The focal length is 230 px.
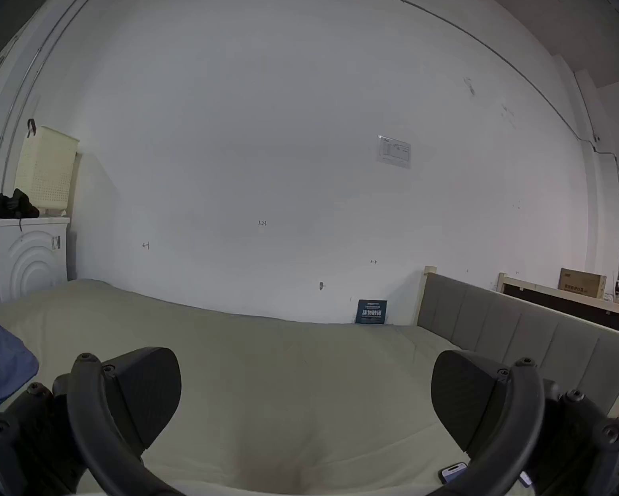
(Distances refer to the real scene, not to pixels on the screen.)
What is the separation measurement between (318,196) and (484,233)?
1.214 metres

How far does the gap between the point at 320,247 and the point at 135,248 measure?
3.392 feet

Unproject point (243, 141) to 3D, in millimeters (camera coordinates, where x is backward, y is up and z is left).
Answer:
(-1055, 549, 344)

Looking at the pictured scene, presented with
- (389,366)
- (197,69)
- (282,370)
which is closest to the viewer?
(282,370)

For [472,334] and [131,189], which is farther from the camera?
[131,189]

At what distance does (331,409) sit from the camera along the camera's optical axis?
492mm

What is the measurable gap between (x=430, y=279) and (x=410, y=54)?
1.559 m

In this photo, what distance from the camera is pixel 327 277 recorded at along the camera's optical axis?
3.839ft

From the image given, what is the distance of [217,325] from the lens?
2.976 ft

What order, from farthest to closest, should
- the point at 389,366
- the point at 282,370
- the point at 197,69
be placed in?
1. the point at 197,69
2. the point at 389,366
3. the point at 282,370

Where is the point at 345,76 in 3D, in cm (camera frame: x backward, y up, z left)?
(-108.6, 101.9, -21.5)

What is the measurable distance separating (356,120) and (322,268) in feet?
2.761

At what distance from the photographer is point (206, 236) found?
1071 millimetres

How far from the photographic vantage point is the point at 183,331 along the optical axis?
0.763 meters

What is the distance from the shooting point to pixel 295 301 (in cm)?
115.5

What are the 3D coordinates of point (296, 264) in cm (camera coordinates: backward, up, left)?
(-114.2, -8.3, 6.8)

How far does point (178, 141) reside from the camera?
3.299 feet

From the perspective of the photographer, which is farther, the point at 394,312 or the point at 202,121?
the point at 394,312

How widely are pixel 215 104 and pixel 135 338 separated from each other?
1193mm

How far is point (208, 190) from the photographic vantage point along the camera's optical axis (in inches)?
41.52

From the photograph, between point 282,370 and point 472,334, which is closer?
point 282,370

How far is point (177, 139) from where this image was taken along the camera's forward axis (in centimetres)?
100.4

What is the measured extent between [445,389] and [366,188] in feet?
3.875
